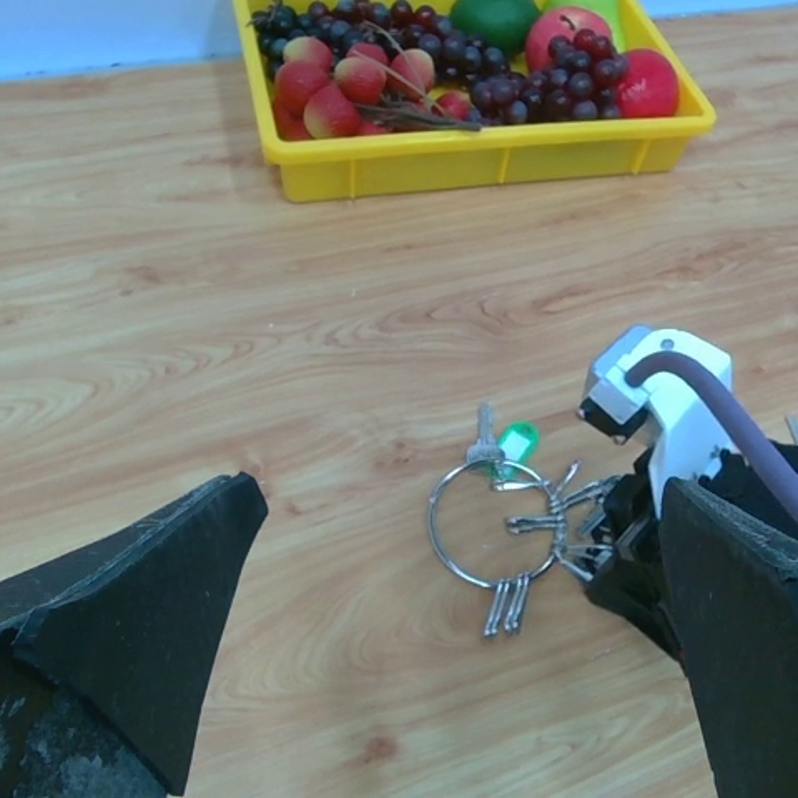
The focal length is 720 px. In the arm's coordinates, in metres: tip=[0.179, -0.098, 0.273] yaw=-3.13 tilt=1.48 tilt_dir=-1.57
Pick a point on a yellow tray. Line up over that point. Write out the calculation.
Yellow tray: at (354, 167)
Spot straight below the gripper: (393, 727)
Gap right in the picture ≈ -0.052 m
Gap up in the picture ≈ 0.377 m
Picture right, in the arm's axes = (cos(yaw), sin(yaw)) = (cos(-3.13), sin(-3.13)) = (-1.000, -0.012)
Picture up, in the arm's axes = (-sin(yaw), cos(yaw)) = (0.012, -1.000)
Move = gap right × picture right + gap up × picture up = -0.052 × (-1.000, -0.012) + 0.377 × (0.012, -1.000) = (0.057, -0.376) m
Goal = tip + move = (0.179, -0.098) + (0.057, -0.376) = (0.236, -0.474) m
Distance to move = √(0.057² + (-0.376)²) = 0.380 m
Lined up before the move (within 0.02 m)? 0.380 ≥ 0.02, so no
